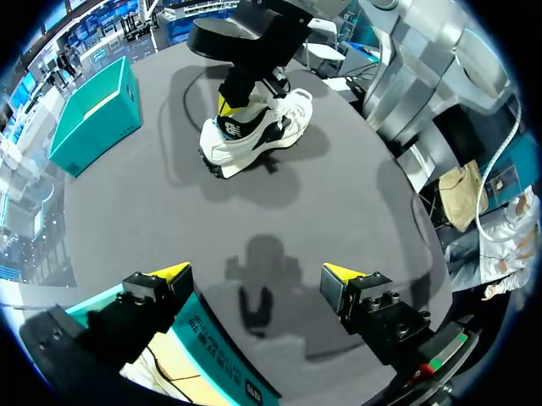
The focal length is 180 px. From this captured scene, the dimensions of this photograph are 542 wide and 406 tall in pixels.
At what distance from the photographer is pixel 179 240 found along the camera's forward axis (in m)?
0.309

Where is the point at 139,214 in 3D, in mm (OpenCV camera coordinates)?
(-271, 25, 315)

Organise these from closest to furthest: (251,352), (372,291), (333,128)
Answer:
1. (372,291)
2. (251,352)
3. (333,128)

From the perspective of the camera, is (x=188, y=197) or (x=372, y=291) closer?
(x=372, y=291)

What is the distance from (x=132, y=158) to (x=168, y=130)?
11.8cm

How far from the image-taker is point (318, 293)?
0.985ft

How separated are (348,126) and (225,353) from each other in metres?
0.599

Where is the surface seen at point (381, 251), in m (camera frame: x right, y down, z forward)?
(0.262, 0.111, 0.334)

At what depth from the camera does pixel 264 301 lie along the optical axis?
0.949ft

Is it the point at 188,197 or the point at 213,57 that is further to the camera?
the point at 188,197

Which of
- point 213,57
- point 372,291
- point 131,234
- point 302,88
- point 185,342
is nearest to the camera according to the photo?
point 372,291

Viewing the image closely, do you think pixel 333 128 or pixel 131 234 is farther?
pixel 333 128

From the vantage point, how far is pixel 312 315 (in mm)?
286

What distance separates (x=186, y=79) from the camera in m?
0.459

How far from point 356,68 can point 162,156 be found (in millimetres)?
1286

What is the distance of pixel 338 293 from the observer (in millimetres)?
82

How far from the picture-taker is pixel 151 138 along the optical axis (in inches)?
14.75

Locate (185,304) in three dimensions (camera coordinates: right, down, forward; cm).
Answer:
(-11.9, 15.3, 21.6)

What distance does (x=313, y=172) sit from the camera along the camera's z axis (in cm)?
37.8

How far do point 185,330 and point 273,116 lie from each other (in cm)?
36.3

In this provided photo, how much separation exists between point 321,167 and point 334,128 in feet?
0.475

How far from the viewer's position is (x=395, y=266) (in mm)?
324

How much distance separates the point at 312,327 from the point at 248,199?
0.288 meters
